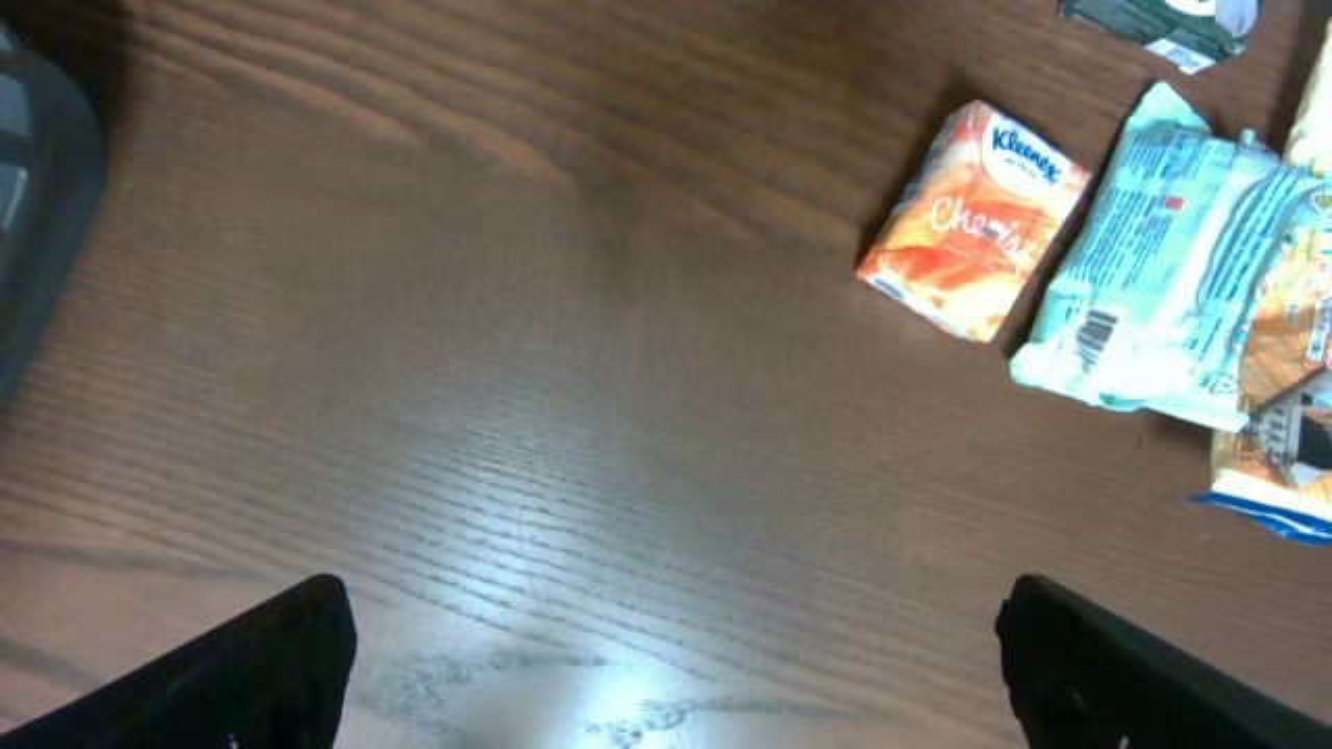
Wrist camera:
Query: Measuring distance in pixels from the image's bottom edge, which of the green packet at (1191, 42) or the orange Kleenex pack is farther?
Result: the green packet
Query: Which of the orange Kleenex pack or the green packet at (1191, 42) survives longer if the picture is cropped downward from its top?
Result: the orange Kleenex pack
